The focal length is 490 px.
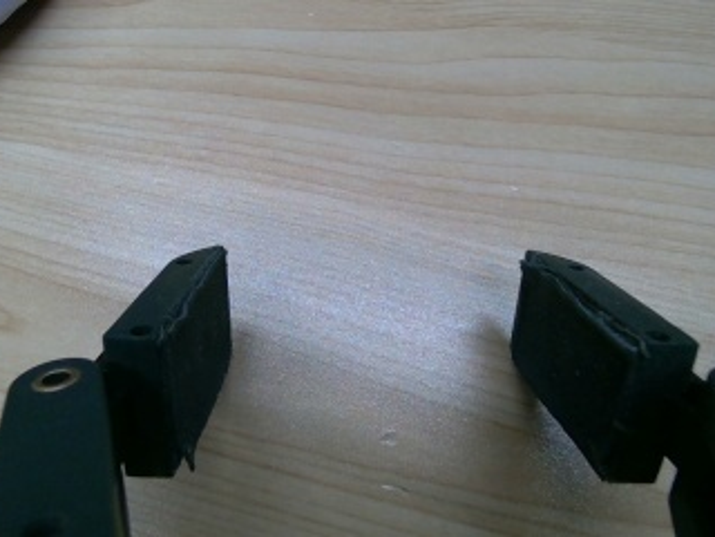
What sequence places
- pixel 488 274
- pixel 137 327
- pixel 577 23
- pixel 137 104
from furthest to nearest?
pixel 577 23, pixel 137 104, pixel 488 274, pixel 137 327

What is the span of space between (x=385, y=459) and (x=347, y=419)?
0.011 meters

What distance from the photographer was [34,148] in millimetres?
129

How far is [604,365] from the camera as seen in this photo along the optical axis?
71mm

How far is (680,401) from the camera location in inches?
2.68

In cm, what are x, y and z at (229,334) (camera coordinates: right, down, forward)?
(-2.6, 1.3, 9.6)

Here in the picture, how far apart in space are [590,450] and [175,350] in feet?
0.206

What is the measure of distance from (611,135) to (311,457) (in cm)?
11.9

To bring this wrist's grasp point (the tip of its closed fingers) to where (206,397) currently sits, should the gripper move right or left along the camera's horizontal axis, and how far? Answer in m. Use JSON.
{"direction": "left", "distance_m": 0.027}

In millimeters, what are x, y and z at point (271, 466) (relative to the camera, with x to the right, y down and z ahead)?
(-17, 39, 94)

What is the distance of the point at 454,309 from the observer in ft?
0.369

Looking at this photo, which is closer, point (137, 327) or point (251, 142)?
point (137, 327)

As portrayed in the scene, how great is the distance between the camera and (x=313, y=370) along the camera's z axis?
0.104 m

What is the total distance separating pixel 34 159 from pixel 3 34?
59 mm

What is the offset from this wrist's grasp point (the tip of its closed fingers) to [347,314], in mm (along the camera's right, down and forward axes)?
(-5, 4, -2)

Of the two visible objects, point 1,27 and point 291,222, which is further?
point 1,27

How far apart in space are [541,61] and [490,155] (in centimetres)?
4.5

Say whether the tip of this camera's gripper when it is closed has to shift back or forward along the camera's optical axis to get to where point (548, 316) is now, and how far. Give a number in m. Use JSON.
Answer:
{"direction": "back", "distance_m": 0.028}

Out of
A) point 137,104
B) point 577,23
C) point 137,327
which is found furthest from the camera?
point 577,23

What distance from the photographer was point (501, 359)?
0.107 metres

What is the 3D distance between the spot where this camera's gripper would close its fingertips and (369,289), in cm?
0.2

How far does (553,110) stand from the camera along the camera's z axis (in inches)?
5.69

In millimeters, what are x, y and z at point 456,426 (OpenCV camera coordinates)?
(20, 32, 100)

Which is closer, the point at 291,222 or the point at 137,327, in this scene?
the point at 137,327

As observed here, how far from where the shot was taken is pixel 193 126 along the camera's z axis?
0.444 ft

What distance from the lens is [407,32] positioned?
0.522ft

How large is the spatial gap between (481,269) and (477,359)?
0.89 inches
